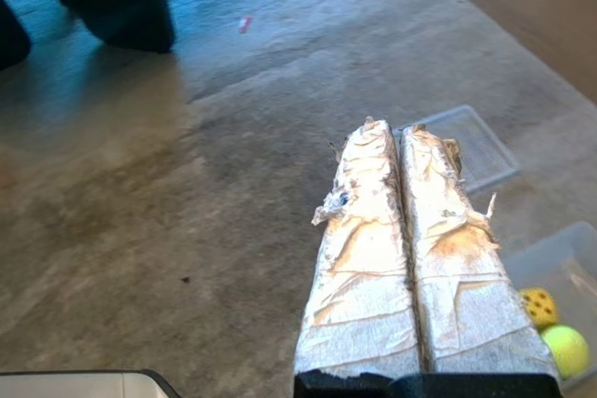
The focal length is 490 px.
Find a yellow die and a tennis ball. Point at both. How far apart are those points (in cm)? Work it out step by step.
Yellow die: at (539, 303), depth ~ 68.0 cm
Tennis ball: at (563, 339), depth ~ 64.2 cm
Gap across the image ~ 4.2 cm
Depth gap = 68.0 - 64.2 = 3.8 cm
Distance = sqrt(gap across the image**2 + depth gap**2) = sqrt(4.2**2 + 3.8**2) = 5.7 cm
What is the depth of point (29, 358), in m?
0.73
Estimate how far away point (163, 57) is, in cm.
115.1
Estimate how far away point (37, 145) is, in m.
1.00
